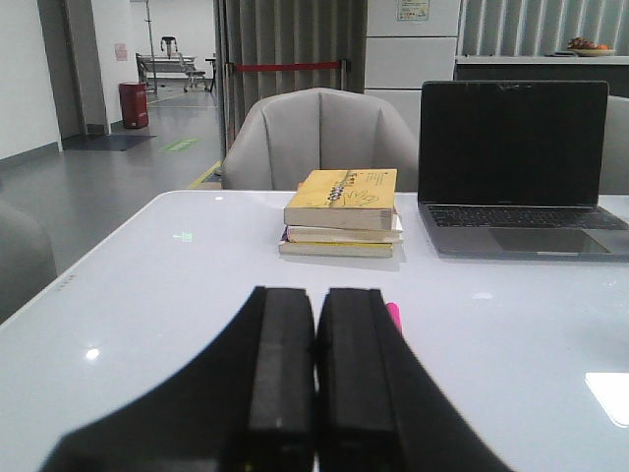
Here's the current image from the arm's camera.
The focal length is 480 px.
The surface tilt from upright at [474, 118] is 8 degrees.
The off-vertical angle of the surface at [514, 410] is 90 degrees.
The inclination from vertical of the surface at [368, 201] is 86 degrees.
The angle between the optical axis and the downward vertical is 68 degrees.
